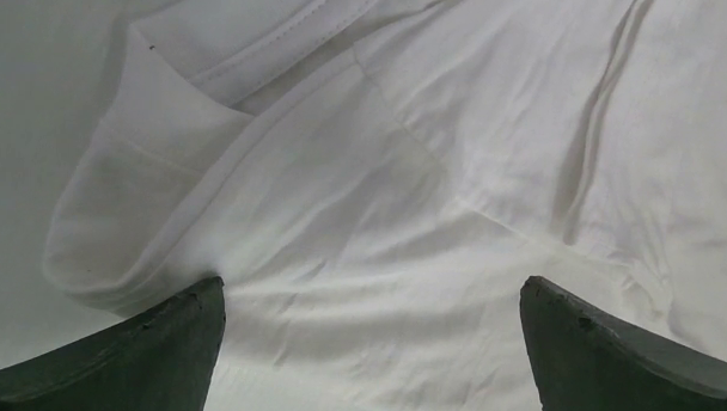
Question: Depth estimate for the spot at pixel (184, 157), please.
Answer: approx. 132 mm

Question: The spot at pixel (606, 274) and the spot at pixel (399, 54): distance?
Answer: approx. 137 mm

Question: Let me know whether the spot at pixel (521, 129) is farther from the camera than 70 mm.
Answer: yes

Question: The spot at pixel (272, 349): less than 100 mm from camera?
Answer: no

